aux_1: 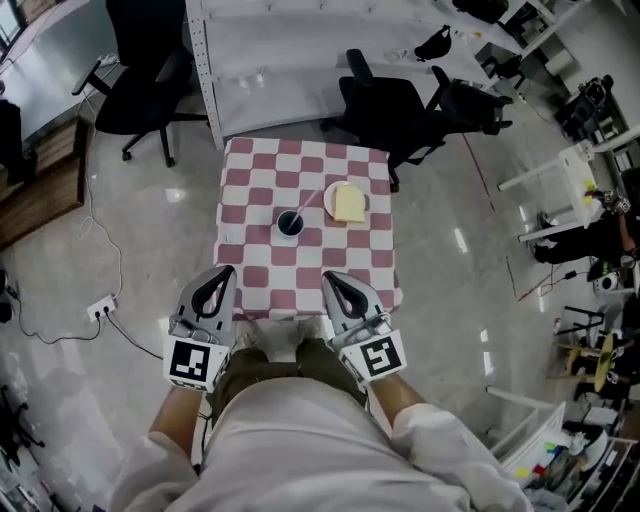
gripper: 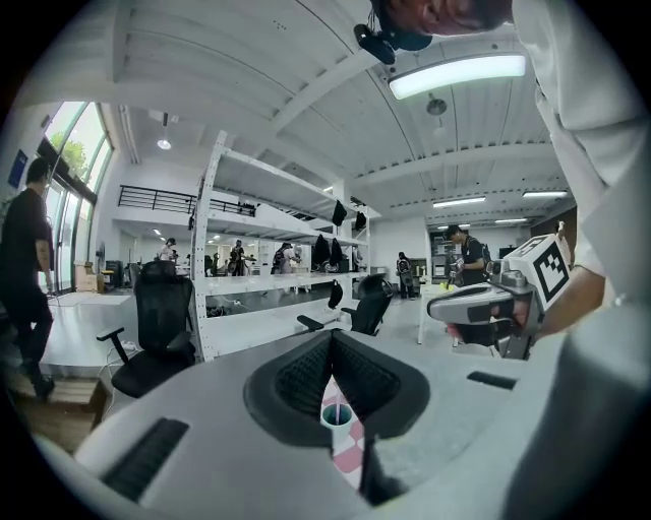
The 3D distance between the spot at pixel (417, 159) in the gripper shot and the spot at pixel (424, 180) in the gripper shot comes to 88cm.
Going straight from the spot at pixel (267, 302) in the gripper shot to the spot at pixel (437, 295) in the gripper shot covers 308cm.
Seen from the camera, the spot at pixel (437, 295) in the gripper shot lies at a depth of 167cm.
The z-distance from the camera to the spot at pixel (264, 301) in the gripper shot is 313cm.
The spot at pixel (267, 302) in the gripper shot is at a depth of 309cm.
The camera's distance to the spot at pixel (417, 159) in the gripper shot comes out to 209cm.
